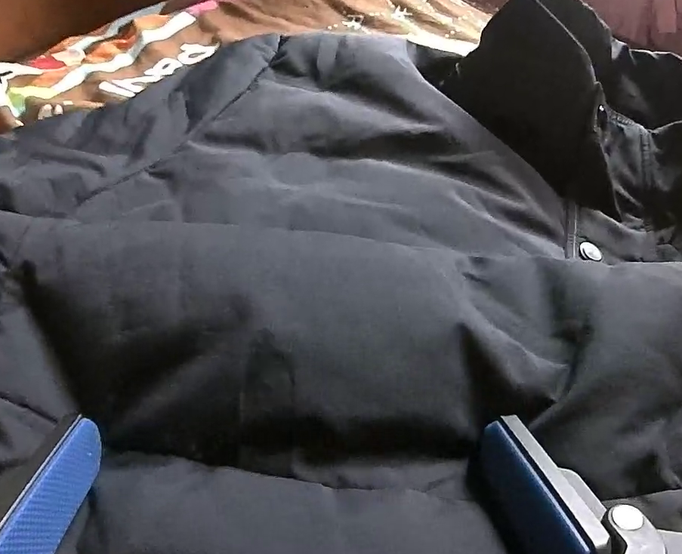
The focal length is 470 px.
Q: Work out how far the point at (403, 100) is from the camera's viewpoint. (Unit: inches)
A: 8.9
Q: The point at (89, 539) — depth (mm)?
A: 84
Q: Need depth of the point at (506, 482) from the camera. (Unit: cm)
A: 9.8
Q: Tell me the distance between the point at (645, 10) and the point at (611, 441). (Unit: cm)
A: 88.9
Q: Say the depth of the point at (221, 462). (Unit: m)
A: 0.112
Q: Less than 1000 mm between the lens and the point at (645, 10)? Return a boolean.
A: True
